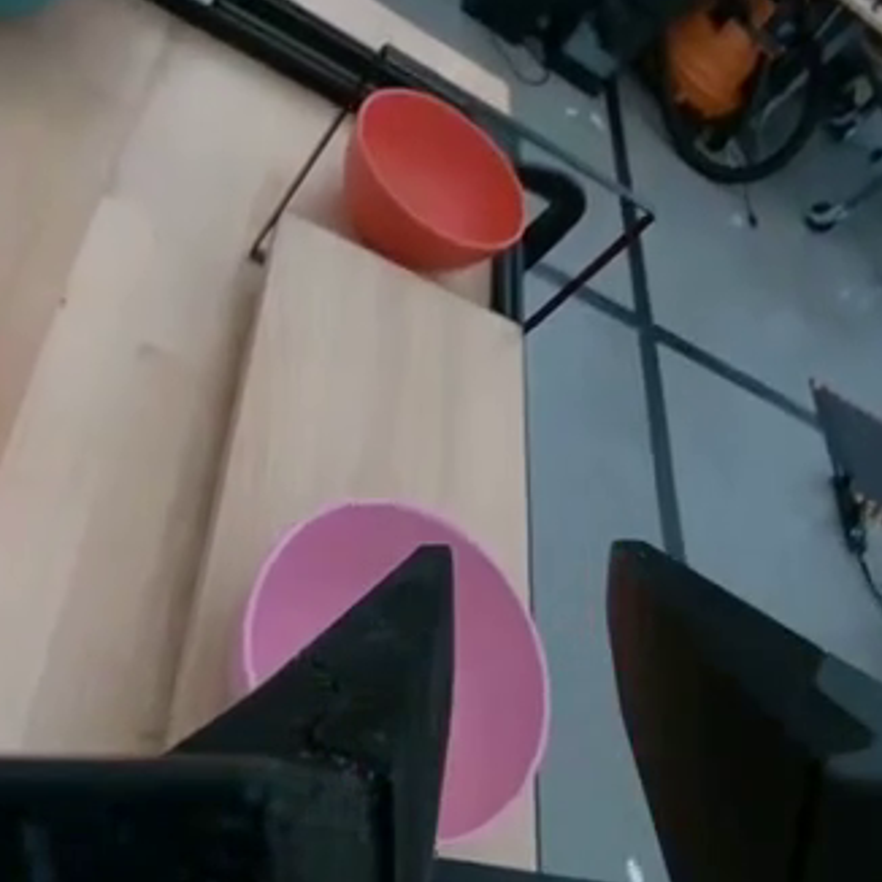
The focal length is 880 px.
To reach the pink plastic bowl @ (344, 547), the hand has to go left.
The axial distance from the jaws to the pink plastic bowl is 264 mm.
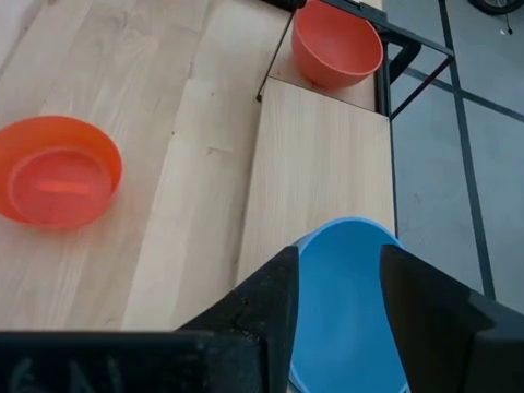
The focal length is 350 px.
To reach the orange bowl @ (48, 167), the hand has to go left.
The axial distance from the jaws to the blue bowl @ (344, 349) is 169 mm.
